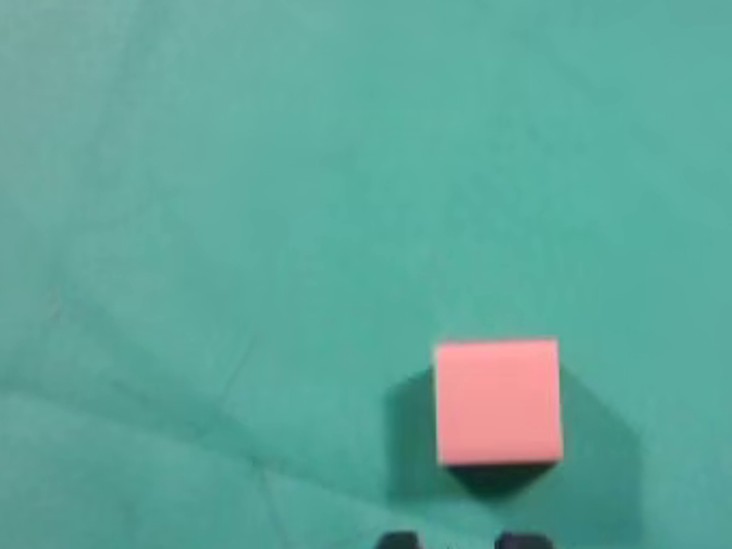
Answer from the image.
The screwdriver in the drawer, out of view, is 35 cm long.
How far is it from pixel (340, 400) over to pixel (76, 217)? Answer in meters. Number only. 0.094
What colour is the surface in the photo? The surface is green with a slight teal tint.
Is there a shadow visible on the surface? Yes, there are shadows on the surface.
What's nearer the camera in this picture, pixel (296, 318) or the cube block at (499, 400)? cube block at (499, 400)
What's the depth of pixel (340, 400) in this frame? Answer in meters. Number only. 0.295
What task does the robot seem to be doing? It seems to be lining up its gripper to pick up an object from the surface.
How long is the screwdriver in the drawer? 35 cm
